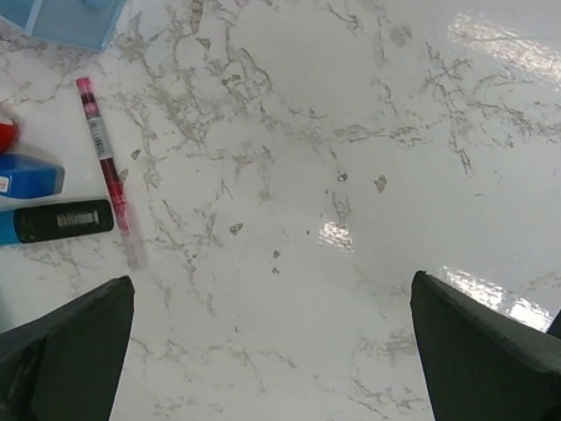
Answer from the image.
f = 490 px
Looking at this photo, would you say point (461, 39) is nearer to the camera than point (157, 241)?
Yes.
